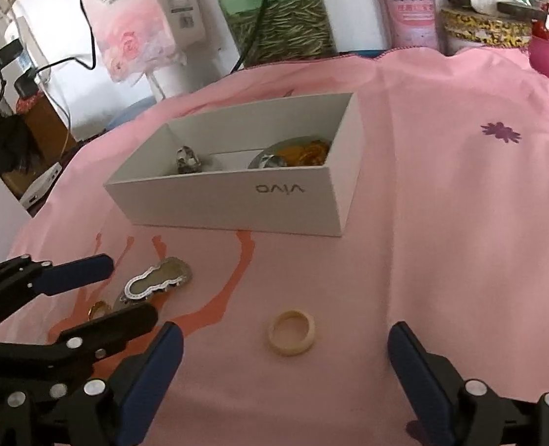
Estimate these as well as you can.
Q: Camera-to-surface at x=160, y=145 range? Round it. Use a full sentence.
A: The depth of the surface at x=160, y=145 is 11 in.
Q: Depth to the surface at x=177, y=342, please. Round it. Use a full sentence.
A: Looking through the camera, the surface at x=177, y=342 is about 4 in away.
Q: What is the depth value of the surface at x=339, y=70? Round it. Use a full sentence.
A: The surface at x=339, y=70 appears at a camera distance of 11 in.
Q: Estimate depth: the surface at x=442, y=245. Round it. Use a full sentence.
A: Looking through the camera, the surface at x=442, y=245 is about 5 in away.
